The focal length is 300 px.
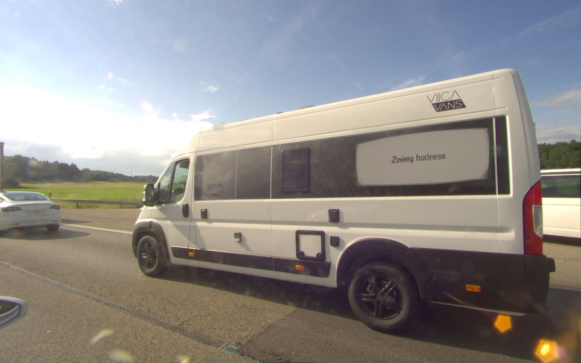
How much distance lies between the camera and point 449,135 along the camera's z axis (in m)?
2.76

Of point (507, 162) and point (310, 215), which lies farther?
point (310, 215)

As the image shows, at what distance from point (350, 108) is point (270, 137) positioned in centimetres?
110

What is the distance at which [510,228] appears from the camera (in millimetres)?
2517

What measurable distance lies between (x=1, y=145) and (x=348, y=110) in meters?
21.3

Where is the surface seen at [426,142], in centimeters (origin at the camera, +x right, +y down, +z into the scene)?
(135, -43, 296)

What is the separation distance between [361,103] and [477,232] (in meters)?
1.70

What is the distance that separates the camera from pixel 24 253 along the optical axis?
7.00 m

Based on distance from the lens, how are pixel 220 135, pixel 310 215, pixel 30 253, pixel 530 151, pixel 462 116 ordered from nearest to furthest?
pixel 530 151, pixel 462 116, pixel 310 215, pixel 220 135, pixel 30 253

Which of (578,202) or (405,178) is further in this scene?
(578,202)

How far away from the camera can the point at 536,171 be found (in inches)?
96.3

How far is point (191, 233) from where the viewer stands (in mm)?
4570

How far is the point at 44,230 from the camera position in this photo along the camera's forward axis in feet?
35.6

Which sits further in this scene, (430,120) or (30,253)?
(30,253)

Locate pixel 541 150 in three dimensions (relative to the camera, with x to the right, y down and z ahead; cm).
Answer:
(197, -27, 234)

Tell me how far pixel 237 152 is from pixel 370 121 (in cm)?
188

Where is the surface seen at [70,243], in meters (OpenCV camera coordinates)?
(-6.22, 1.52, 8.37)

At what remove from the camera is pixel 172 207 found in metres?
4.83

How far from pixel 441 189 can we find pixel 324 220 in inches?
48.8

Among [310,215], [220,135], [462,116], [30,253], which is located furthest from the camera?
[30,253]

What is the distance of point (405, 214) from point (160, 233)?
12.5ft

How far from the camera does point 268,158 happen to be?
3.93 m

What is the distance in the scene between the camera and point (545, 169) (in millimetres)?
2368
